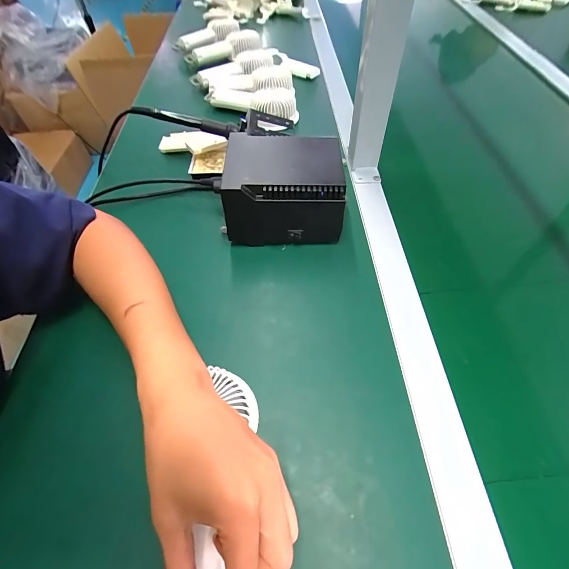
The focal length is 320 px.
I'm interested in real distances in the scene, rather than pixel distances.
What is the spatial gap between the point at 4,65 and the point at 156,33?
125.6 centimetres

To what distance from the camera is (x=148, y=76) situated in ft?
3.261

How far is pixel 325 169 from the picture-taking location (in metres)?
0.365

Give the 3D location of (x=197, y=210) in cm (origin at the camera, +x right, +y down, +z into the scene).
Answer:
(-12.7, -10.7, 46.8)

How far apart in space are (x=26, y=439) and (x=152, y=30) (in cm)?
136.8

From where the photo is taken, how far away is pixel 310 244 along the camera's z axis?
41.6 cm

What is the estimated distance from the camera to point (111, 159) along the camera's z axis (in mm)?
637

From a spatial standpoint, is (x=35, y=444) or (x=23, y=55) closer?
(x=35, y=444)

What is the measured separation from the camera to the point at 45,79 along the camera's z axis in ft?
5.678

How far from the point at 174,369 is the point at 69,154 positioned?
2.058 metres

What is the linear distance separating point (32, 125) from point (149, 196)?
1802 millimetres

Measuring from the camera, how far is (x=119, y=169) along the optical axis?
64.7cm

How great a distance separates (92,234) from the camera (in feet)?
1.086

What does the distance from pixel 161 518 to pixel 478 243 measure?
0.647m

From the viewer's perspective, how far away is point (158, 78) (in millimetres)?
971

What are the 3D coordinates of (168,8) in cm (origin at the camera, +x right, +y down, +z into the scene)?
(-35.6, -84.6, 98.7)

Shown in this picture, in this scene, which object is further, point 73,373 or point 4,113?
point 4,113

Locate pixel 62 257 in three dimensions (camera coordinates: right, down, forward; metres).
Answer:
(-0.216, -0.026, 0.314)

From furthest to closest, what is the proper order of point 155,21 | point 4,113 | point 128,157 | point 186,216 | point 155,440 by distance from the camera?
point 4,113 → point 155,21 → point 128,157 → point 186,216 → point 155,440

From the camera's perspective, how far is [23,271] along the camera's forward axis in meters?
0.288

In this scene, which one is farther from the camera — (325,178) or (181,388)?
(325,178)

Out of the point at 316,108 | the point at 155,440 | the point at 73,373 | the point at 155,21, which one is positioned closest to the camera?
the point at 155,440

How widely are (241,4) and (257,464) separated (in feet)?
3.940
